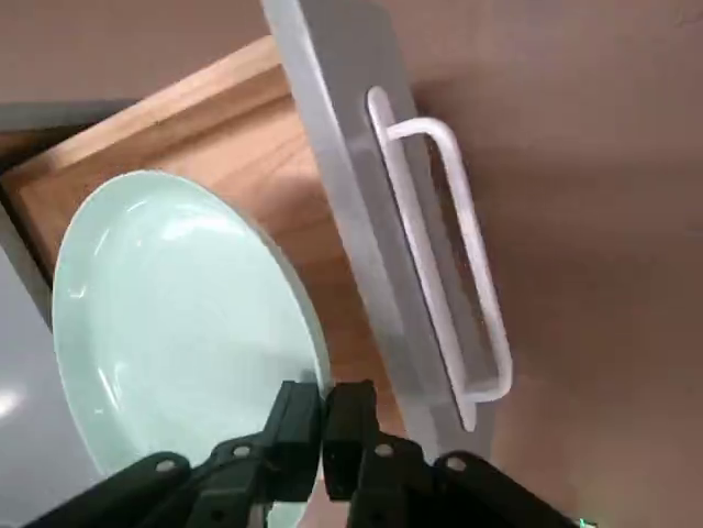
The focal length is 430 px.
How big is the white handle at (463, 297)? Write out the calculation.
Physical size ~ 16.4 cm
Edges: (410, 118), (494, 400)
Size in pixels = sqrt((494 - 410)**2 + (400 - 118)**2) = 294 px
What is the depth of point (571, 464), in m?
0.536
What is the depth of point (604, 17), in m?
0.367
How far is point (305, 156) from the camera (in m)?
0.335
